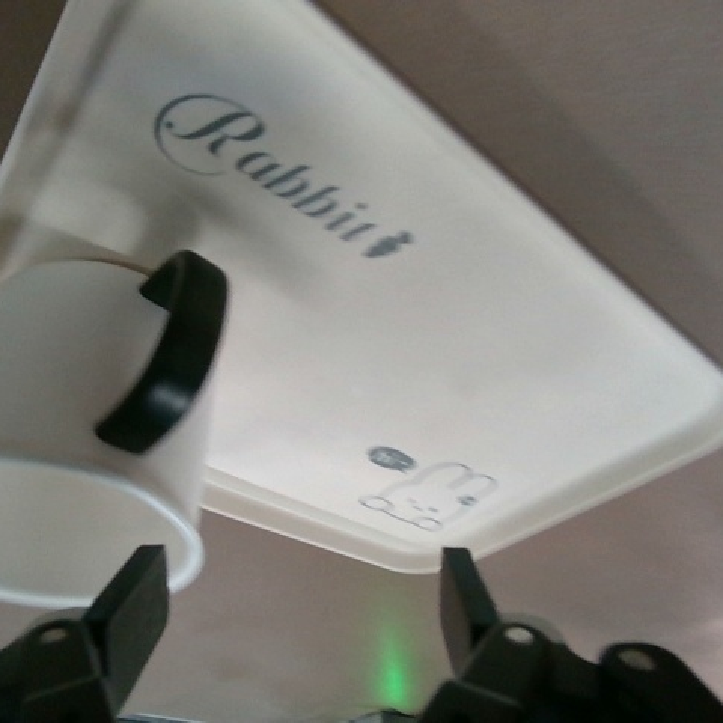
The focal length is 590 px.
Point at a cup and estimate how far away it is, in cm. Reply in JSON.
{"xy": [48, 437], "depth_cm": 14.8}
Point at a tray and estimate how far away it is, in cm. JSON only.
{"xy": [455, 330], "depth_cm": 23.2}
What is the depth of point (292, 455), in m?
0.293
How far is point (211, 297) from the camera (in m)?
0.163
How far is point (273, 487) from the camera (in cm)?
31.5
